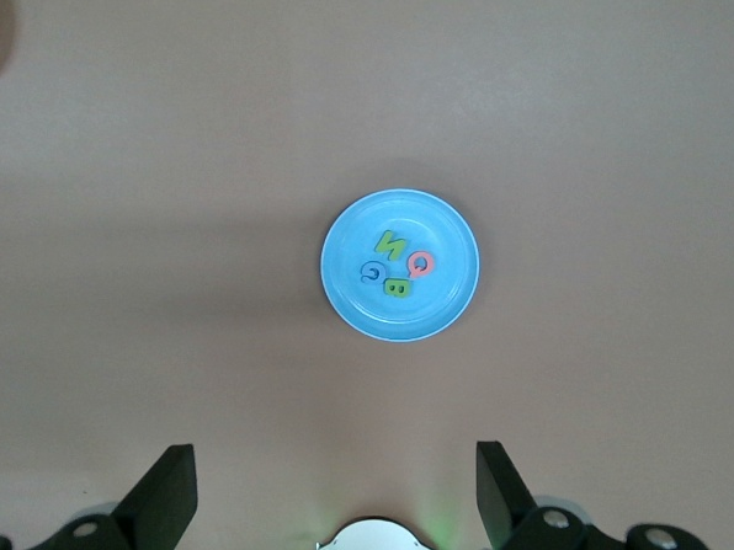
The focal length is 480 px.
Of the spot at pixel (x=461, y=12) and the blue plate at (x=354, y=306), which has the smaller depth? the spot at pixel (x=461, y=12)
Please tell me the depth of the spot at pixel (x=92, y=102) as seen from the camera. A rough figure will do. approximately 23 inches
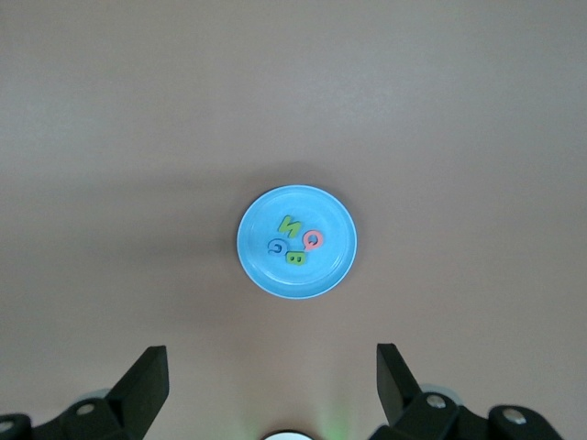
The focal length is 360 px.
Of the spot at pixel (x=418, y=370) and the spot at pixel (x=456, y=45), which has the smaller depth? the spot at pixel (x=456, y=45)
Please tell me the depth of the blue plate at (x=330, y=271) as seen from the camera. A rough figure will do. approximately 24 inches
